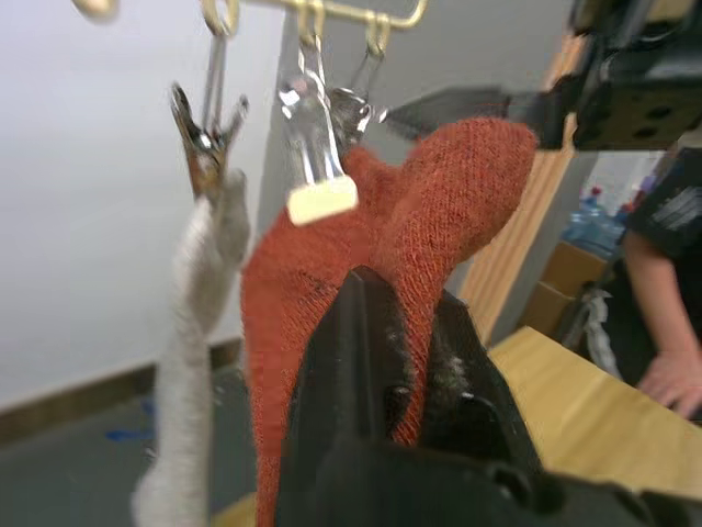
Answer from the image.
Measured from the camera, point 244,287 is 13.5 cm away.
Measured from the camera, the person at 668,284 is 82.3 cm away.
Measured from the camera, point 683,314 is 80.6 cm away.
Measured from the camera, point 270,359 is 11.4 cm away.
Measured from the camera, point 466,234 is 8.4 cm away.
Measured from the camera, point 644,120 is 14.3 cm away.
